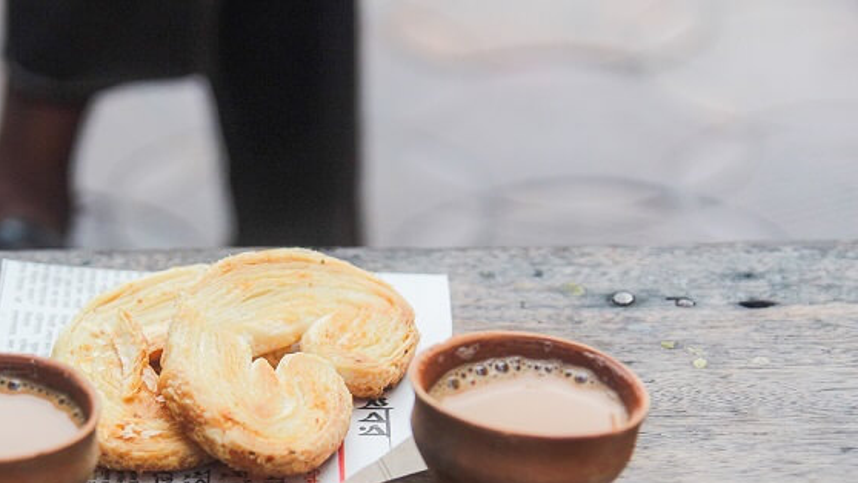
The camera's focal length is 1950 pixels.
- Where along the depth axis is the terracotta cup seen at [518, 463], counting from the camera, in inches?
- 21.8 in
- Is the gap between the camera and the palmier pastry seen at [305, 379] smaller than 20 in? (Y/N)
- N
- the camera and point [617, 385] more than 10 in apart? (Y/N)
- Y
- The terracotta cup seen at [518, 463] to the palmier pastry seen at [305, 379], how far, in inches?
- 4.1 in
- Find the distance between point [162, 428] and the camera. Measure in inches.
- 24.4 in
- does point [572, 471] sit further than 50 in away from the lens
(Y/N)
- N
- How far is point [371, 459] from me, looking through this camera, in inches?
- 24.7 in
- Distance of point [371, 459] relative to point [617, 385], in inches?
- 3.4 in
